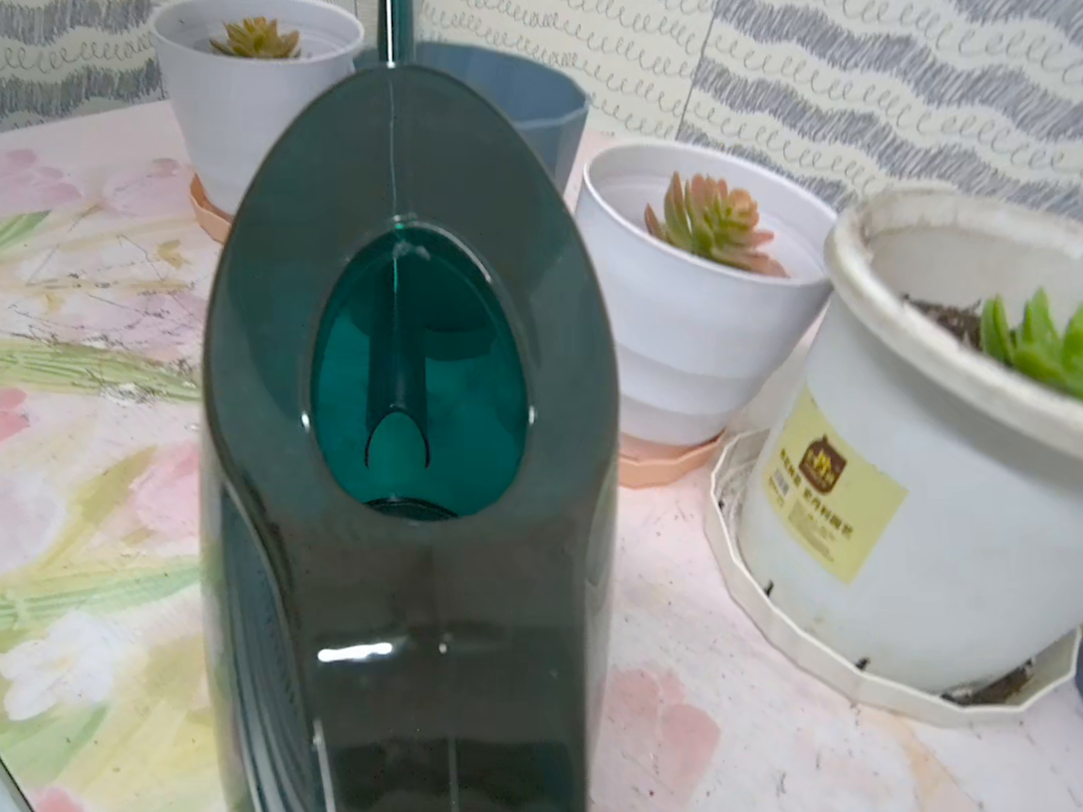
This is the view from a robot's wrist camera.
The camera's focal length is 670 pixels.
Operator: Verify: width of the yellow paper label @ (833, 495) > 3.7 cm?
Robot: Yep
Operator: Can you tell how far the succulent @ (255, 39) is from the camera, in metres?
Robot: About 0.425 m
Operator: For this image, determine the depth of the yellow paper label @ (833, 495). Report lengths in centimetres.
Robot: About 26.0 cm
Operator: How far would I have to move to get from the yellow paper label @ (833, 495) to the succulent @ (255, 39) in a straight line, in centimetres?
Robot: About 41.8 cm
